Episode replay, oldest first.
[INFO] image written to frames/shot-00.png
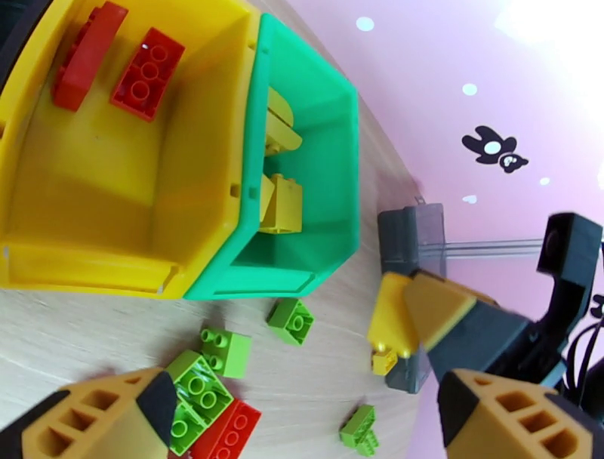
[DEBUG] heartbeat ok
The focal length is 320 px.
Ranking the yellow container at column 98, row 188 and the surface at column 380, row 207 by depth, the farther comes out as the surface at column 380, row 207.
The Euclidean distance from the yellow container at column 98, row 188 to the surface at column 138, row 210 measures 3 cm.
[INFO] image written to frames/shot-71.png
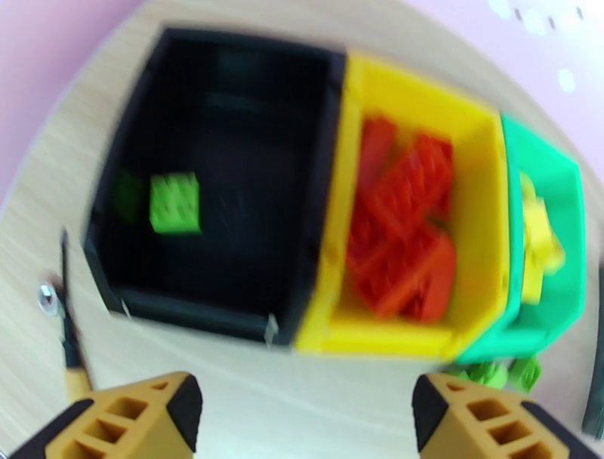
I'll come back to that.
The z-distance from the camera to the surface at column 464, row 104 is 18 cm.
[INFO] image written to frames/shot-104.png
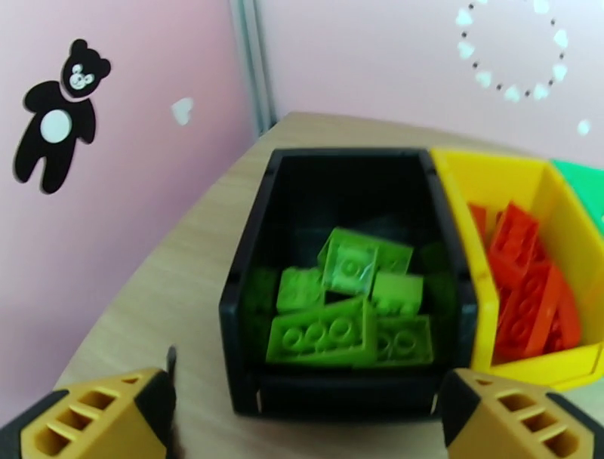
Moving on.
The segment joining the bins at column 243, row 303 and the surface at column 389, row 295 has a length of 9 cm.
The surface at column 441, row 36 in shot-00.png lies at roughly 31 cm from the camera.
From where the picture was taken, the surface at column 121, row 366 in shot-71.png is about 19 cm away.
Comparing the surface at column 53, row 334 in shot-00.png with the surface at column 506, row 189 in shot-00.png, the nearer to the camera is the surface at column 53, row 334 in shot-00.png.
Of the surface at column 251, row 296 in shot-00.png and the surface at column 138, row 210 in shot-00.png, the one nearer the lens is the surface at column 138, row 210 in shot-00.png.
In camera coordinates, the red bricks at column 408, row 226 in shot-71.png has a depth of 19 cm.
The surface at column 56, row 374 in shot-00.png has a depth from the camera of 12 cm.
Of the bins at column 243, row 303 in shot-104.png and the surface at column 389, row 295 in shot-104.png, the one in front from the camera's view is the bins at column 243, row 303 in shot-104.png.
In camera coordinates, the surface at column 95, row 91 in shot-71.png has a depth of 21 cm.
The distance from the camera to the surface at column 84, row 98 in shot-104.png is 22 cm.
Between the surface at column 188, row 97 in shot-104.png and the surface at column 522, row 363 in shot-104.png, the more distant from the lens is the surface at column 188, row 97 in shot-104.png.
